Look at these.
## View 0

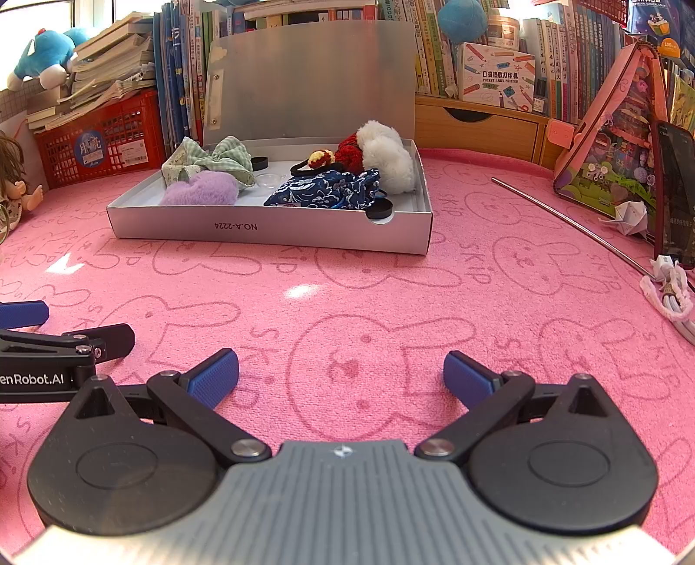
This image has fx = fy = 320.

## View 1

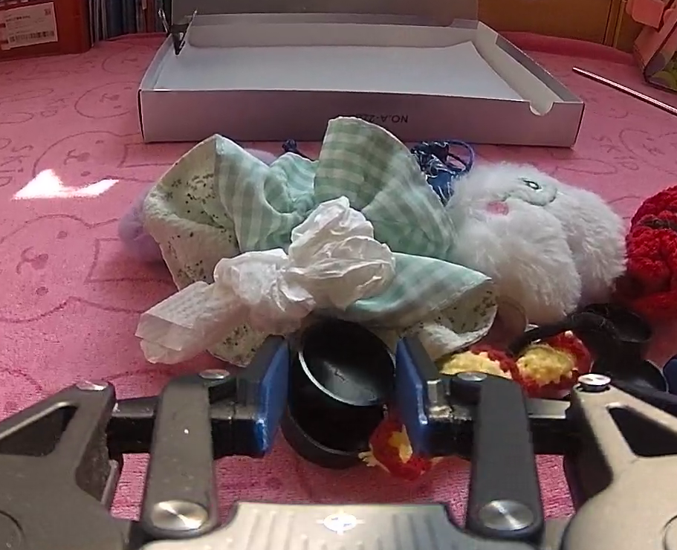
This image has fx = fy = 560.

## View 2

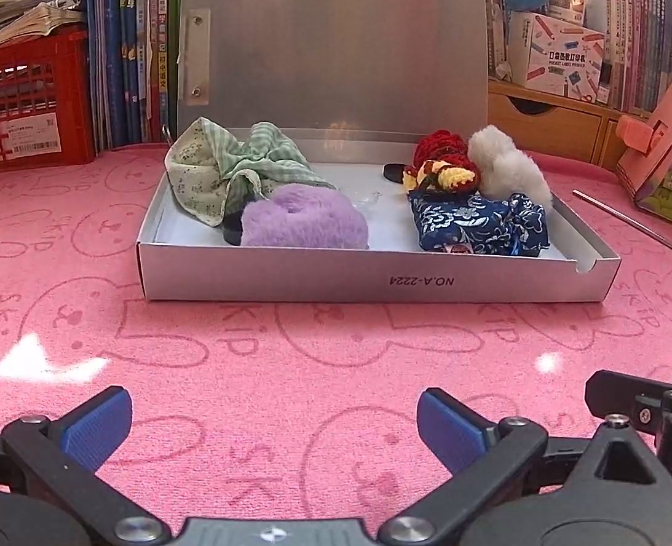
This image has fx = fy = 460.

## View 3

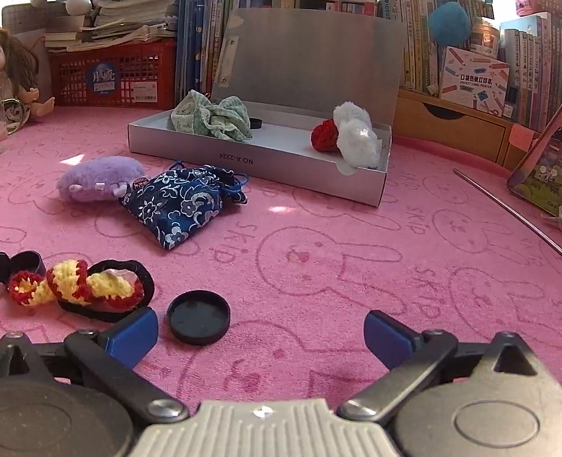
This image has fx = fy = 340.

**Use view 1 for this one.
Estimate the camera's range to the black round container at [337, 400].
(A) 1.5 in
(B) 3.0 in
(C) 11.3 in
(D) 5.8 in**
(D) 5.8 in

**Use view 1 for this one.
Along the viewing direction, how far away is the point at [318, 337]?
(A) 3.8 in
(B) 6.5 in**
(B) 6.5 in

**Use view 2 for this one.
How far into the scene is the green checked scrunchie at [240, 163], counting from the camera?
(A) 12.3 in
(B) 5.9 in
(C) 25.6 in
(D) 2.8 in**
(A) 12.3 in

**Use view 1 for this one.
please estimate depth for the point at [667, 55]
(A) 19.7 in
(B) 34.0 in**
(A) 19.7 in

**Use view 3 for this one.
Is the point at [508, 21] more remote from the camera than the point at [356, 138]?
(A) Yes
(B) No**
(A) Yes

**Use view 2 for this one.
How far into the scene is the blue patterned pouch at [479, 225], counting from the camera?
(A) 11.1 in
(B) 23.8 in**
(A) 11.1 in

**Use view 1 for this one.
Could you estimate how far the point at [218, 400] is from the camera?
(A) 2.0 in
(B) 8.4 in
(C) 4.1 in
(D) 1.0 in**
(C) 4.1 in

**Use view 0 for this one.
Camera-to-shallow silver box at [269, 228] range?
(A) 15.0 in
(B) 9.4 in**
(B) 9.4 in

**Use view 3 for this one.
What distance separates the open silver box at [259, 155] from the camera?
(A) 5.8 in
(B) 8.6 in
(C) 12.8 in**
(C) 12.8 in

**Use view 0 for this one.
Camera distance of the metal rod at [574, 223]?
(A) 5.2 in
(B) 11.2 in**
(B) 11.2 in

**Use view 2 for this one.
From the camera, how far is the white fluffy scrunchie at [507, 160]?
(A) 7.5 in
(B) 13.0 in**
(B) 13.0 in

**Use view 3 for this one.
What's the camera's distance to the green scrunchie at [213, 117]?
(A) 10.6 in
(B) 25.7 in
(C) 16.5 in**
(C) 16.5 in

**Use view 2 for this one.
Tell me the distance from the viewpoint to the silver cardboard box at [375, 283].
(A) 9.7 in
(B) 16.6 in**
(A) 9.7 in

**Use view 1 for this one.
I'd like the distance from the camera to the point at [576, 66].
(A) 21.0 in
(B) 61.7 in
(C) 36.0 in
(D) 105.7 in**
(A) 21.0 in

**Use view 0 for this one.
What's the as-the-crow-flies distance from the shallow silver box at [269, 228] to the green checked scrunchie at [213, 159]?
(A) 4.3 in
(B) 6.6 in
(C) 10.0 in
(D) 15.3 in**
(B) 6.6 in

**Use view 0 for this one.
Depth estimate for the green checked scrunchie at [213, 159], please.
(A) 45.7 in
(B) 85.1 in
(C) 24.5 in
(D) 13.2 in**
(D) 13.2 in

